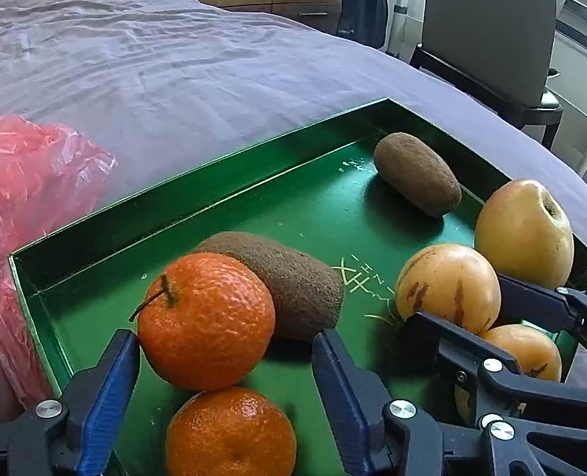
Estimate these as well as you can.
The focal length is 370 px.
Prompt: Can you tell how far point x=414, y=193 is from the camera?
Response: Approx. 23.0 centimeters

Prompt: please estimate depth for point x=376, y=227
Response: Approx. 22.5 centimeters

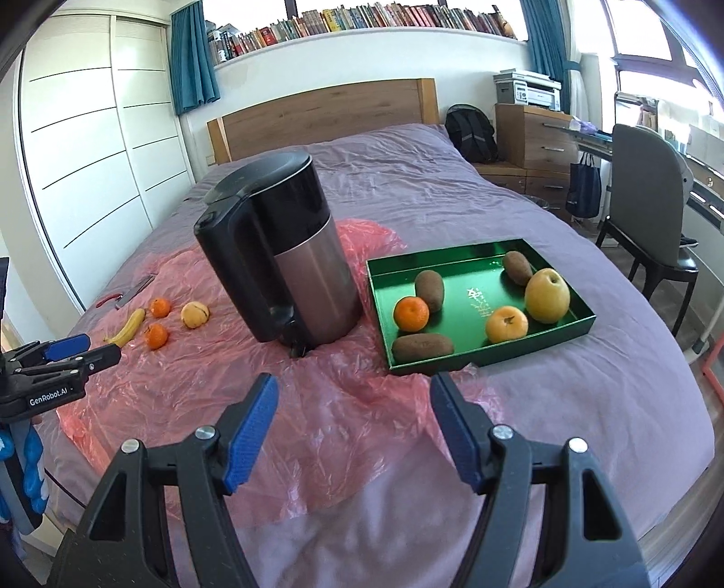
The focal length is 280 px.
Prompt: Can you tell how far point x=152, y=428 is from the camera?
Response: Approx. 27.2 centimeters

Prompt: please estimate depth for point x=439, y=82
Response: Approx. 134.5 centimeters

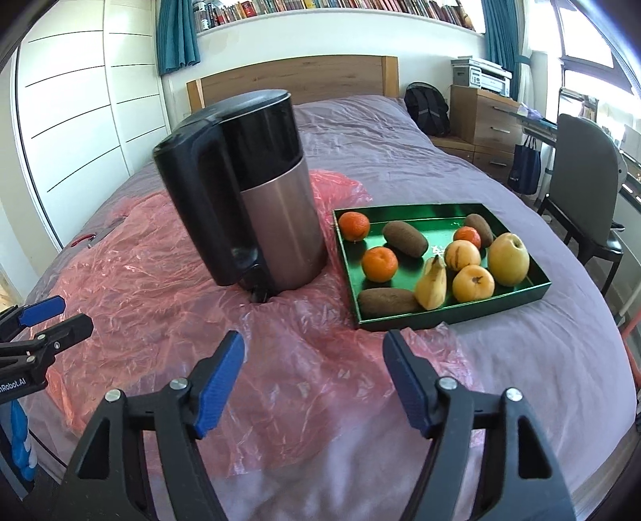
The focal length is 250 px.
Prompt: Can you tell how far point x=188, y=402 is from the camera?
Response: Approx. 6.5 centimeters

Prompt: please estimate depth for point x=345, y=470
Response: Approx. 14.3 centimeters

